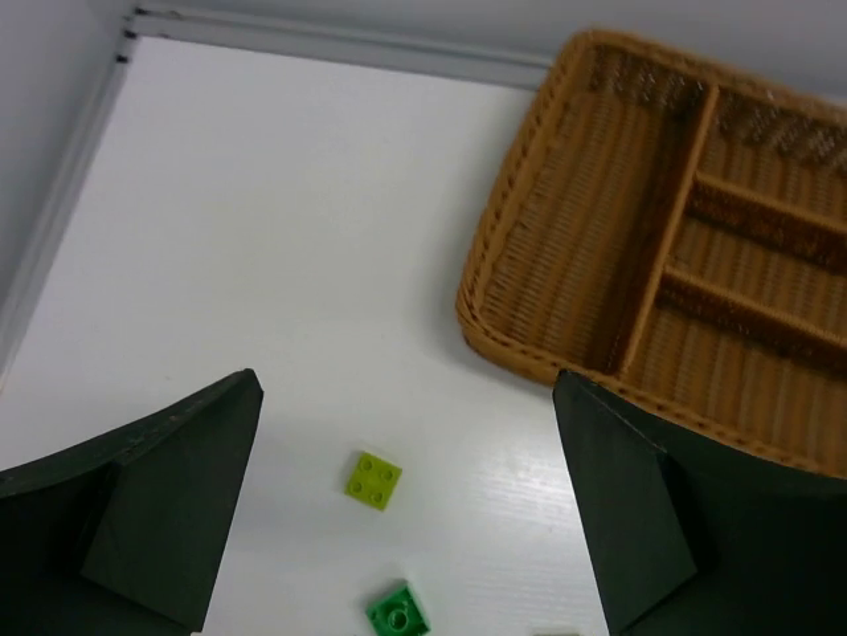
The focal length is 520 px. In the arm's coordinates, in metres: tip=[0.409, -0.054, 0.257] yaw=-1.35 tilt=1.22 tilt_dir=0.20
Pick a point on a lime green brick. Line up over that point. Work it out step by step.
Lime green brick: pixel (375, 477)
Spot straight below the gripper: (405, 458)
Error right in the picture: about -0.021 m
Error up in the picture: about -0.015 m
Picture right, in the arm's axes = (cos(yaw), sin(yaw)) = (cos(-1.35), sin(-1.35)) = (0.219, -0.976)
Picture up, in the arm's axes = (-sin(yaw), cos(yaw)) = (0.976, 0.219)
Move = error right * picture right + error up * picture up = -0.021 * (0.219, -0.976) + (-0.015) * (0.976, 0.219) = (-0.019, 0.017) m
New position = tip + move = (0.409, -0.054) + (-0.019, 0.017) = (0.390, -0.037) m
Distance to move = sqrt((-0.019)^2 + 0.017^2) = 0.025 m
Lined up already (within 0.02 m)? 0.025 >= 0.02, so no
